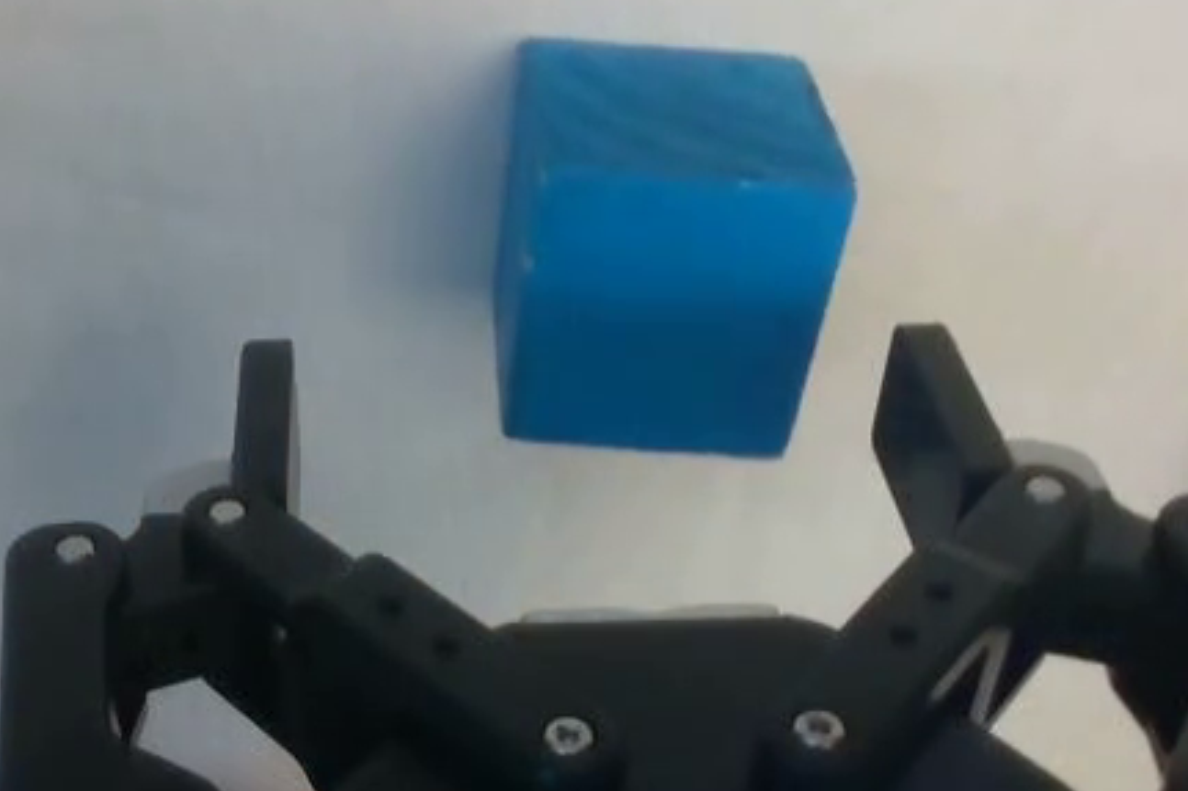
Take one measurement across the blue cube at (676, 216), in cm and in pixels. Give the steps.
Real size ~ 6.8 cm
Edge pixels: (657, 447), (690, 51)
Size in pixels = sqrt((690 - 657)**2 + (447 - 51)**2) = 397 px
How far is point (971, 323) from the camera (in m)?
0.323
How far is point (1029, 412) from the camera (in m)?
0.335
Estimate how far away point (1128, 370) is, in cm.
32.9
